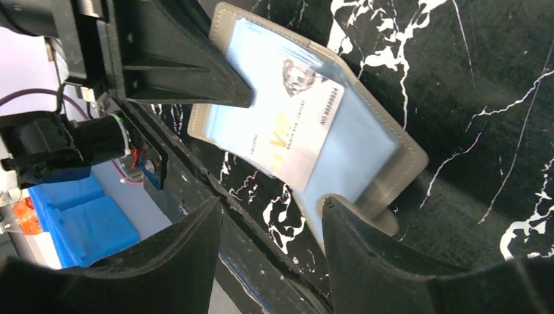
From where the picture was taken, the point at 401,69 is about 166 millimeters away.
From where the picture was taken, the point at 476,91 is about 145 millimeters away.
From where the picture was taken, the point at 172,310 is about 78 millimeters away.
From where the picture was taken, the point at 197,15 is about 191 millimeters away.
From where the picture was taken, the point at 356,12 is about 173 millimeters away.
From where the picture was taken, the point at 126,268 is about 65 millimeters away.
